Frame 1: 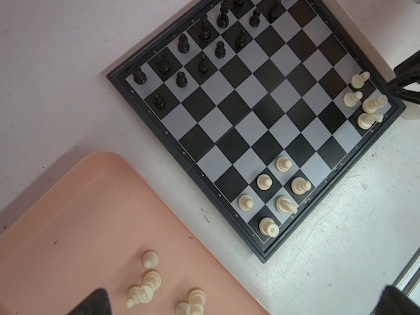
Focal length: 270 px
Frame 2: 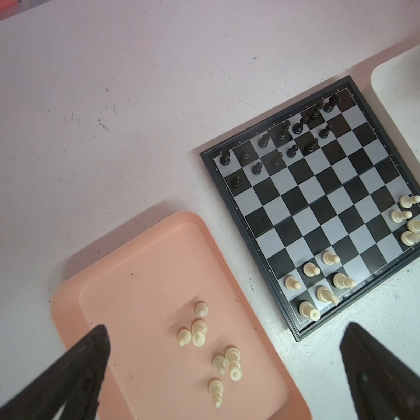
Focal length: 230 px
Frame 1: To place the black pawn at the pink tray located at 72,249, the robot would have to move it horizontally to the left in the image.
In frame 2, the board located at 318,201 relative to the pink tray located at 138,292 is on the right.
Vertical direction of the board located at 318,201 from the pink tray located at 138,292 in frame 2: up
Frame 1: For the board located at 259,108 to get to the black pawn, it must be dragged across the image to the left.
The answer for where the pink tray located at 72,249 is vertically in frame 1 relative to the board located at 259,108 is down.
